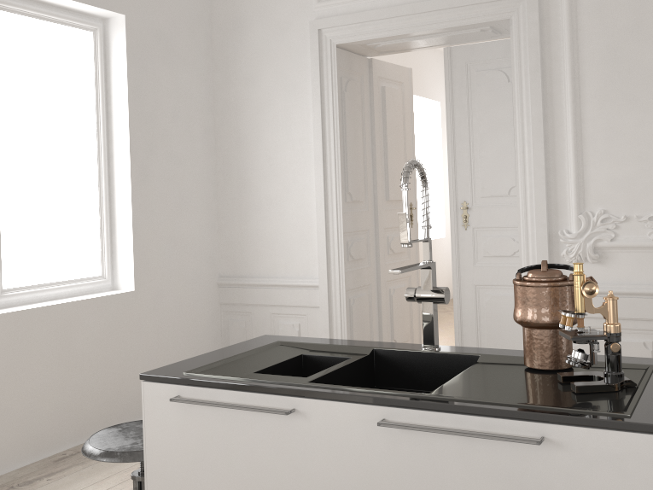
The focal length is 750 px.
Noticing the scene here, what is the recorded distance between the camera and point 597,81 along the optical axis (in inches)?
167

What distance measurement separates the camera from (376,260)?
567cm

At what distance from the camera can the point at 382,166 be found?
5.71m

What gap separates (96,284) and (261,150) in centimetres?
147

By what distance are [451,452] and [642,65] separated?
10.5 feet

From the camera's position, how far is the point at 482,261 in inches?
207

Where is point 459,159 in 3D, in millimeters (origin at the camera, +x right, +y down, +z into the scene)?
(939, -605, 5274)

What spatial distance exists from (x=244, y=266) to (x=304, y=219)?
0.62 meters

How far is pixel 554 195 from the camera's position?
14.5 feet

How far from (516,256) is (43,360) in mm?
3036

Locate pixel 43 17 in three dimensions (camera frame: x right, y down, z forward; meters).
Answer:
(-1.68, -1.36, 4.45)

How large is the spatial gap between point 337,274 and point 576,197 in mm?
1669

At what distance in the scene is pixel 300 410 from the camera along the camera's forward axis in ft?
6.22

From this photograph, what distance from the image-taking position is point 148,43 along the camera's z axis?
497cm

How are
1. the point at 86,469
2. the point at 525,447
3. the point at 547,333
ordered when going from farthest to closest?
the point at 86,469
the point at 547,333
the point at 525,447

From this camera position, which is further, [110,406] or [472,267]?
[472,267]

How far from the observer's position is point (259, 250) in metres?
5.47

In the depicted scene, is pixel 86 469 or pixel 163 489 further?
pixel 86 469

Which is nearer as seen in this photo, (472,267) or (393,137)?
(472,267)

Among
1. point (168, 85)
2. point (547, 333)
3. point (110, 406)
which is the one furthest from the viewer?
point (168, 85)

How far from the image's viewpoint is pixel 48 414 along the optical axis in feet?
14.1

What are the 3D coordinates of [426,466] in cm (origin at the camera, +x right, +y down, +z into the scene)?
(23, 50, 174)

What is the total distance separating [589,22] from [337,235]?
2.08 m
